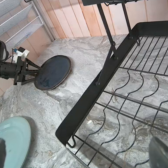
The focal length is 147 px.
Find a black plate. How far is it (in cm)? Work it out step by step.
Location: (54, 72)
Edge pixels: (38, 89), (67, 56)
Size in the image = √((67 − 38)² + (89 − 56)²) = 44 px
Real size ≈ 17.2 cm
Depth = focal length × real size / size in the image = 147 × 17.2 / 44 = 57.5 cm
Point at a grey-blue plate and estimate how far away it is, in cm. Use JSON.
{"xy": [17, 138], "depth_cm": 43.2}
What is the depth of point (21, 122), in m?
0.454
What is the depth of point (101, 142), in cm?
32.3
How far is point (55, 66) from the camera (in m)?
0.624
